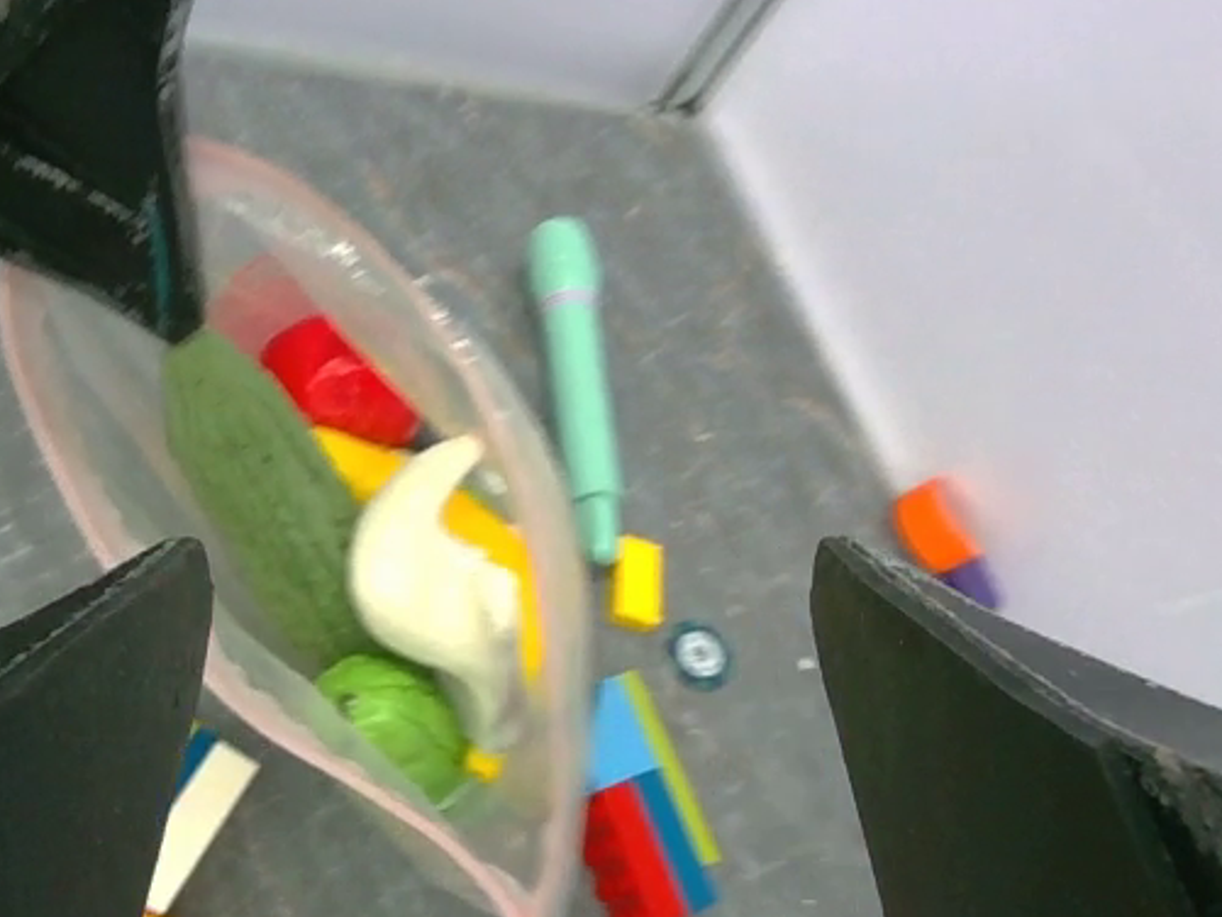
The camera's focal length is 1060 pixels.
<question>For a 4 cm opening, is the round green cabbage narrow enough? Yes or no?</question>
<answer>yes</answer>
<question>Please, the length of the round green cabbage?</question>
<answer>5.2 cm</answer>
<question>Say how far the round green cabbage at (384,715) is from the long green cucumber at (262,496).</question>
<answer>7.3 cm</answer>
